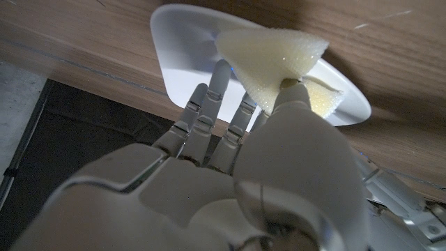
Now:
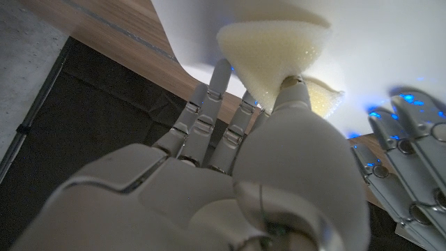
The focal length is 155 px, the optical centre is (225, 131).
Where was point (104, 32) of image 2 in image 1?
[88, 75]
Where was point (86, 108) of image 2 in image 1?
[72, 141]
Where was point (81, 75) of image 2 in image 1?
[63, 111]
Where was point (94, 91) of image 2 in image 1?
[77, 124]
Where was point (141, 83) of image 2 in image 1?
[121, 109]
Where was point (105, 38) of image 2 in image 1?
[88, 79]
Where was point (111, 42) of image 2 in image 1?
[93, 81]
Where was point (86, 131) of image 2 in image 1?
[74, 162]
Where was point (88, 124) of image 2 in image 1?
[75, 155]
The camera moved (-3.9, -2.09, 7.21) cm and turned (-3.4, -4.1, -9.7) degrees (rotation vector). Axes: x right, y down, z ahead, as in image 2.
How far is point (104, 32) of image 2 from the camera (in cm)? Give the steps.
Same point in image 1: (88, 75)
Lens distortion: small, but non-square pixels can throw off triangulation
Depth by eye ≈ 21.3 cm
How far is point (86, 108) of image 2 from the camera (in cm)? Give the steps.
Same point in image 1: (72, 141)
Lens distortion: small
With the camera's turn undone = (72, 141) rotated by (3.4, 4.1, 9.7) degrees = (93, 108)
Parallax in x = 93 - 86 = 7 px, too small to triangulate
Depth by eye ≈ 54.1 cm
